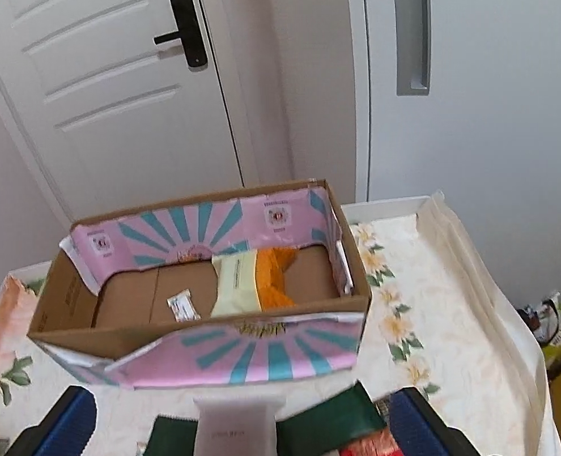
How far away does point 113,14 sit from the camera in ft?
2.83

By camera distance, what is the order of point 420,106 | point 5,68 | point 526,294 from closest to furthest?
point 420,106, point 526,294, point 5,68

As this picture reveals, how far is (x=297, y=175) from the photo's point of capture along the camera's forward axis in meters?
1.21

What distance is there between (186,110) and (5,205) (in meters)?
0.72

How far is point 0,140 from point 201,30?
807mm

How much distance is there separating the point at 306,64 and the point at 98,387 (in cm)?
63.2

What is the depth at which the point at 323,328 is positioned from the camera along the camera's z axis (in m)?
0.27

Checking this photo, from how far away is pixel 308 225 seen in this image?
0.41m

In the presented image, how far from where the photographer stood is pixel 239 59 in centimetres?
104.6

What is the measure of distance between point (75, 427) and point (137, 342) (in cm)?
20.0

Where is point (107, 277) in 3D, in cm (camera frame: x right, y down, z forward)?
(-23.0, 6.0, 42.0)

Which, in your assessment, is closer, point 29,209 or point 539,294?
point 539,294

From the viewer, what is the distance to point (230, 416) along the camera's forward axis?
0.26 m

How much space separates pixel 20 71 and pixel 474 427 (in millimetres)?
1454

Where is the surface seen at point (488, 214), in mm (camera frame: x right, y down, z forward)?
(368, -40, 539)

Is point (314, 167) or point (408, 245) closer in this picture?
point (408, 245)

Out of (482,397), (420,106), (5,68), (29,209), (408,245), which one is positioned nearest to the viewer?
(482,397)

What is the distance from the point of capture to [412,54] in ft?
1.17

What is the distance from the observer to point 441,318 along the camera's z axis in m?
0.35

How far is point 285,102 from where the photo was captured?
109.9 centimetres

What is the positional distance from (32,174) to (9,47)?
53.7 cm

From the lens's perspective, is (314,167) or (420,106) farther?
(314,167)

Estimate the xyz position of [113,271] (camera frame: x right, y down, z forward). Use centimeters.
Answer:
(-22.4, 5.3, 42.6)
